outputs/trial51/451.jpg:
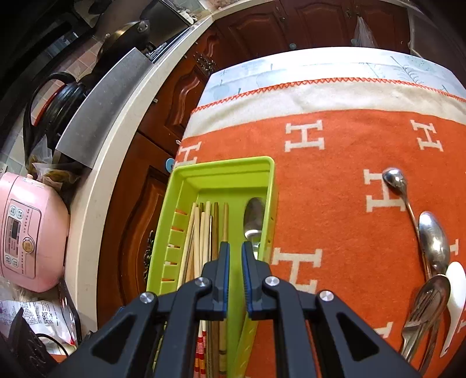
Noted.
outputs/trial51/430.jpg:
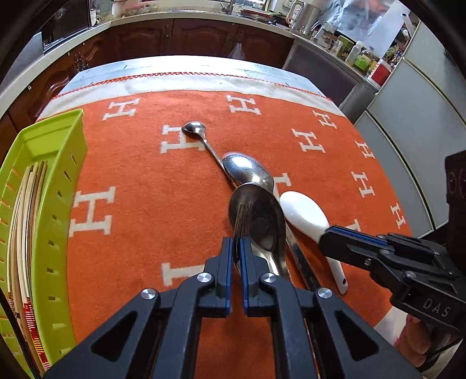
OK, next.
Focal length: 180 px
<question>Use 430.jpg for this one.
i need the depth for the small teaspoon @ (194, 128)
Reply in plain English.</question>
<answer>7.2 in.</answer>
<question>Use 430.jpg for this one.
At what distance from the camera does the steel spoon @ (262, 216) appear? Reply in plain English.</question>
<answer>Estimated at 5.0 in.</answer>
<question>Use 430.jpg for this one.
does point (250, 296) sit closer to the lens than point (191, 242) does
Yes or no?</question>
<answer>Yes</answer>
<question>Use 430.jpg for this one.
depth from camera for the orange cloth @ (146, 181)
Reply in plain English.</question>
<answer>Around 5.8 in.</answer>
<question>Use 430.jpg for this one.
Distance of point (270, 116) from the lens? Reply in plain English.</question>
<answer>About 9.5 in from the camera.</answer>
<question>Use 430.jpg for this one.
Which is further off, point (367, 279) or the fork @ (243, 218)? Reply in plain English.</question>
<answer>Point (367, 279), it's more distant.</answer>
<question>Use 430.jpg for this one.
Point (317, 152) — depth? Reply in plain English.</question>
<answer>It's about 9.0 in away.</answer>
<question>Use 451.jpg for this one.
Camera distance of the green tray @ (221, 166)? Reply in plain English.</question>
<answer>6.7 in.</answer>
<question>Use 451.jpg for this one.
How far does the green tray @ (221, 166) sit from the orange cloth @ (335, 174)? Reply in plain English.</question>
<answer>Somewhere around 4.5 in.</answer>
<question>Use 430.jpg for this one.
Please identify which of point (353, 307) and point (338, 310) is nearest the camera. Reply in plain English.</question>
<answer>Closer: point (338, 310)</answer>
